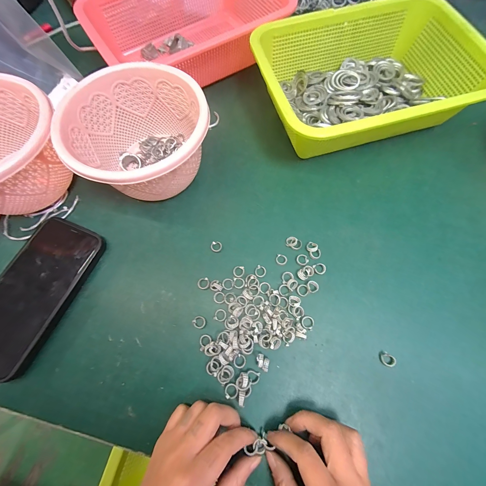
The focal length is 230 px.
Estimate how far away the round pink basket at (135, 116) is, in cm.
27.1
